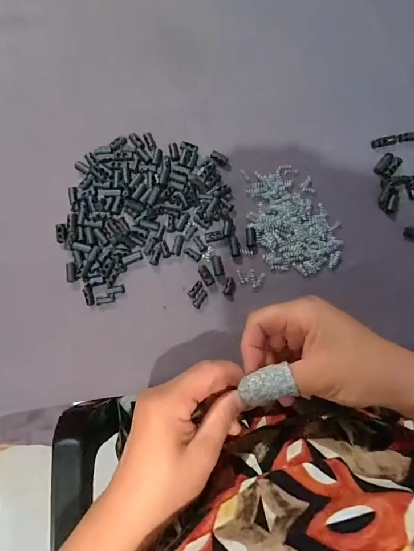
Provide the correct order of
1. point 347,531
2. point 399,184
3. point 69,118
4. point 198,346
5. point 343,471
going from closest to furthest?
point 347,531, point 343,471, point 198,346, point 399,184, point 69,118

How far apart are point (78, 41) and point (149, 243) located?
42.6 cm

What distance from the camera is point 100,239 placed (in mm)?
350

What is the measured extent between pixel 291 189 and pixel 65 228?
230 mm

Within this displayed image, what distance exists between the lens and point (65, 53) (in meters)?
0.56

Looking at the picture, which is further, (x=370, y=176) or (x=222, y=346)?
(x=370, y=176)

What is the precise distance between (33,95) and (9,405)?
452 millimetres

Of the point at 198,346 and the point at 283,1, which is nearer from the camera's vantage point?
the point at 198,346

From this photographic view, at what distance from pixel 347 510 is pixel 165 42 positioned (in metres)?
0.67

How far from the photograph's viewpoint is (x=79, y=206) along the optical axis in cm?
36.0

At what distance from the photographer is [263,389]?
0.25m

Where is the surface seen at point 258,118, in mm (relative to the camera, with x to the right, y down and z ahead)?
(87, -265, 600)

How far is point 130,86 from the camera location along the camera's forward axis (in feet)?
2.00

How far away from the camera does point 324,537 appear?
7.52 inches

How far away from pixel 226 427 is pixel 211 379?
0.04 m

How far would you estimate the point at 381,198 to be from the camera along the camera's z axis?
364 millimetres

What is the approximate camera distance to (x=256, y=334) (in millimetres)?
268

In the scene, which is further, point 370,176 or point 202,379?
point 370,176

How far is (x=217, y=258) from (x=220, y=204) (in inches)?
2.31

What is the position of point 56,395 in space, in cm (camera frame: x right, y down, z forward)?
(-21.9, 17.5, 52.0)

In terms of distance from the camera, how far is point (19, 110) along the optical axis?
529mm

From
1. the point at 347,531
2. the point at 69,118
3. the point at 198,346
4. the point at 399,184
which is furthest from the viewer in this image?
the point at 69,118

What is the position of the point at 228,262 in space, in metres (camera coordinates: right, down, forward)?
(0.021, -0.013, 0.349)
